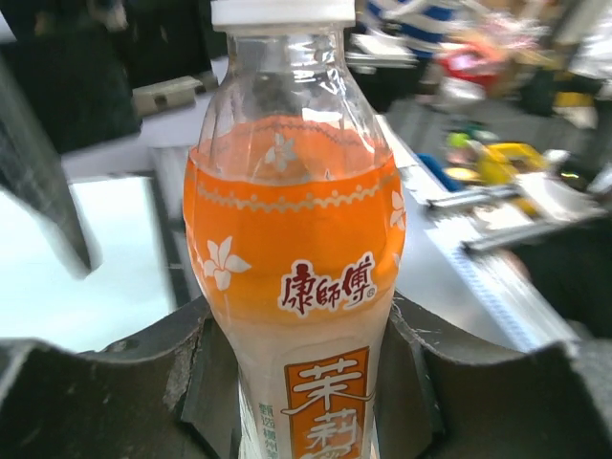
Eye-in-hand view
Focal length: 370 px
Report the depth value at the surface at [10, 318]. Use inches.
18.7 inches
How far is the surface at [508, 178] from me, looking through this camera? Use inches.
78.8 inches
Give me the range from the camera to the surface at [175, 191]. Use inches.
26.9 inches
Check if the surface at [404, 54] is closer to camera than the surface at [282, 69]. Answer yes or no.
no
Find the distance between the surface at [337, 95] and the camera. Use inches.
3.4 inches
distance from camera to the surface at [310, 35]? Use inches.
3.3 inches
Taking depth into account, what's the distance between the surface at [175, 191] and the surface at [508, 178]? Use inches.
73.9 inches
